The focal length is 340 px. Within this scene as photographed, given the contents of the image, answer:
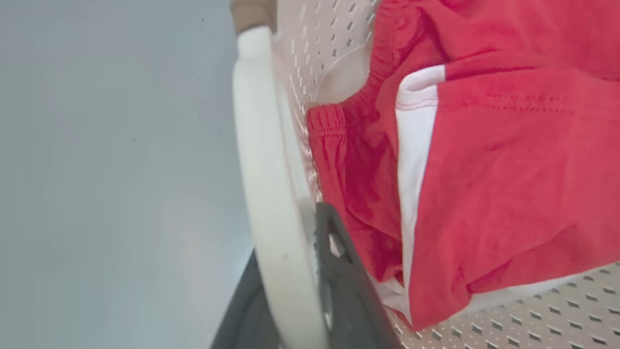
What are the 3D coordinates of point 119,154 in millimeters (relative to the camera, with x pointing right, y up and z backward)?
(-237, 25, -417)

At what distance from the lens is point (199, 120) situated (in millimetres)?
423

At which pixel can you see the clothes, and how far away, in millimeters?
[547,131], 128 millimeters

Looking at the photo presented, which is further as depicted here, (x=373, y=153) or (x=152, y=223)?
(x=152, y=223)

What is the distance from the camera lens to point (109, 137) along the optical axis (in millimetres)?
417

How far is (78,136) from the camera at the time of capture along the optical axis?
415 mm

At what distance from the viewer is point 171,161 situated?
41.9cm

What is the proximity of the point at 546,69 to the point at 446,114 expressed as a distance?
1.58 inches

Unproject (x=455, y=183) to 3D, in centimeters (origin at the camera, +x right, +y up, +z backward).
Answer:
(6.0, -0.4, -13.9)

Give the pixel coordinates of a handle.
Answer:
(269, 187)

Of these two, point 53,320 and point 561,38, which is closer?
point 561,38

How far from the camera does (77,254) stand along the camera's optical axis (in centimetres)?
41.1

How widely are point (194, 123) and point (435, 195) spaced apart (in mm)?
350

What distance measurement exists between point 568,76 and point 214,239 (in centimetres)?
38.0

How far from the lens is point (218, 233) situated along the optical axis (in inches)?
16.44

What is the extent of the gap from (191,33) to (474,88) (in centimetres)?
39.0

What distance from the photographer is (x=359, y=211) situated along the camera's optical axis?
176mm

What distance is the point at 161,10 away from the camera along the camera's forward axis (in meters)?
0.419

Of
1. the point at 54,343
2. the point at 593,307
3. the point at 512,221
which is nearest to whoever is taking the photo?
the point at 512,221
